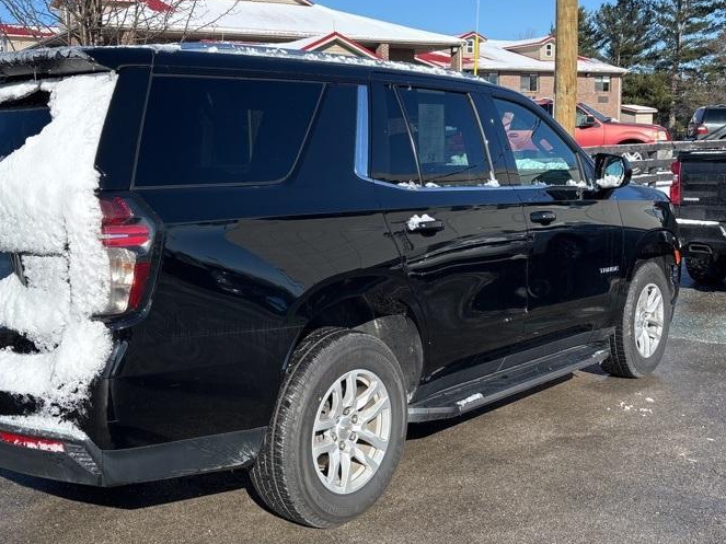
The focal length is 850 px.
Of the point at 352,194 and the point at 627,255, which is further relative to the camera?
the point at 627,255

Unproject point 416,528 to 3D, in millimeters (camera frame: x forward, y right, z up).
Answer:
(3666, 226, -1090)

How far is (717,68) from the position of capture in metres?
61.2

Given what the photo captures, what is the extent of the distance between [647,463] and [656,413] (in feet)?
3.03

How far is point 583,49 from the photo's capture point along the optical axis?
73531 mm

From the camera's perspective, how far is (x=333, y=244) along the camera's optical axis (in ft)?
11.4

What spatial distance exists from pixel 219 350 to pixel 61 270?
612 millimetres

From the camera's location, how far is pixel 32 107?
3169 mm

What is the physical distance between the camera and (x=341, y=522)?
362 centimetres

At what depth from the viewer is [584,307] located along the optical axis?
17.1 ft

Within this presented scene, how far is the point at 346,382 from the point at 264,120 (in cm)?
114

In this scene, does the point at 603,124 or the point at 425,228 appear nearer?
the point at 425,228

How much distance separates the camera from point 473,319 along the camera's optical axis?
14.1 feet

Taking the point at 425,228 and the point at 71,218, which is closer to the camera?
the point at 71,218

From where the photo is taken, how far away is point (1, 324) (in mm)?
2978

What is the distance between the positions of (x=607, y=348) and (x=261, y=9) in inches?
1243

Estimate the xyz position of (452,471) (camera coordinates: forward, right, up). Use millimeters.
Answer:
(4312, 445, -995)

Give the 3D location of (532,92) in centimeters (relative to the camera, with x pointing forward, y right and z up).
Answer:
(5077, 989, 1053)

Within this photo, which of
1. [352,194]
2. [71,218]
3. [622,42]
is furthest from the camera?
[622,42]

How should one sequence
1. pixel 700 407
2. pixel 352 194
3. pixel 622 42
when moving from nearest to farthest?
pixel 352 194 → pixel 700 407 → pixel 622 42

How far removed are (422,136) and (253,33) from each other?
26803 millimetres

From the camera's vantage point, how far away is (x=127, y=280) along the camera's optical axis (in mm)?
2808

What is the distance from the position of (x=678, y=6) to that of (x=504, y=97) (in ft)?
213
